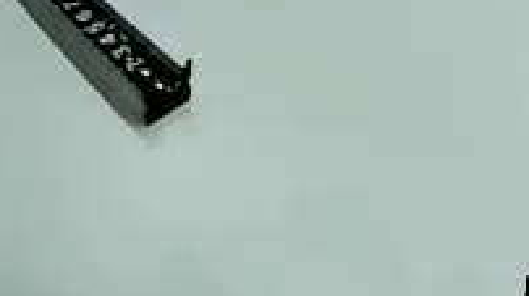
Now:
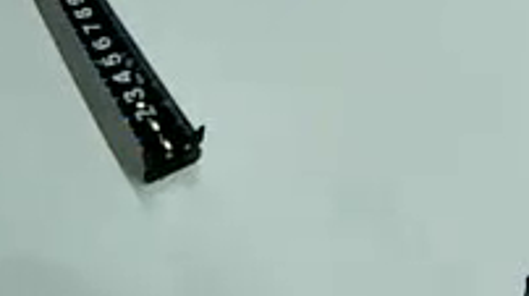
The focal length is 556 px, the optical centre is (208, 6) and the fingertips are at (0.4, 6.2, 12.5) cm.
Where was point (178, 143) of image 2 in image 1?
[170, 82]
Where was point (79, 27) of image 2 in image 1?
[61, 6]
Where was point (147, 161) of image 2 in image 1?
[147, 100]
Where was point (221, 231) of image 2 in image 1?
[217, 180]
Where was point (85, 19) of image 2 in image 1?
out of view
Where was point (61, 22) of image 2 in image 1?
[43, 5]
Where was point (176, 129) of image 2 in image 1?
[166, 71]
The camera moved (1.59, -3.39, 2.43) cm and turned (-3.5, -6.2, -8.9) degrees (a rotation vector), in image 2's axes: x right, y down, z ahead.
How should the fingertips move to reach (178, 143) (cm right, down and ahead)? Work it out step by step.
In image 1: (170, 82)
Lens distortion: small
Corrected for the turn = (170, 82) rotated by (3.5, 6.2, 8.9) degrees = (221, 46)
Parallax in y = 46 - 143 = -97 px
Pixels from centre = 46 - 6 = 40 px
Depth = (focal length * move down - pixels from centre * move ahead) / parallax = (556 * (-3.39) - 40 * 2.43) / (-97) = (-1884.84 - 97.2) / (-97) = -1982.04 / (-97) = 20.4 cm
Right of the camera = (x - centre x) * depth / focal length = (178 - 208) * 20.4 / 556 = -1.1 cm
Down from the camera = (y - centre y) * depth / focal length = (143 - 6) * 20.4 / 556 = 5.0 cm
From the fingertips = (right, down, depth) - fingertips = (-1.1, 5.0, 20.4) - (0.4, 6.2, 12.5) = (-1.5, -1.2, 7.9) cm
Between the fingers? no
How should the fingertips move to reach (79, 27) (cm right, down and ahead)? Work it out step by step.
In image 1: (61, 6)
Lens distortion: small
Corrected for the turn = (61, 6) rotated by (3.5, 6.2, 8.9) degrees = (128, -45)
Parallax in y = -45 - 27 = -72 px
Pixels from centre = -45 - 6 = -51 px
Depth = (focal length * move down - pixels from centre * move ahead) / parallax = (556 * (-3.39) - (-51) * 2.43) / (-72) = (-1884.84 - (-123.93)) / (-72) = -1760.91 / (-72) = 24.5 cm
Right of the camera = (x - centre x) * depth / focal length = (79 - 208) * 24.5 / 556 = -5.7 cm
Down from the camera = (y - centre y) * depth / focal length = (27 - 6) * 24.5 / 556 = 0.9 cm
From the fingertips = (right, down, depth) - fingertips = (-5.7, 0.9, 24.5) - (0.4, 6.2, 12.5) = (-6.1, -5.3, 12.0) cm
Between the fingers? no
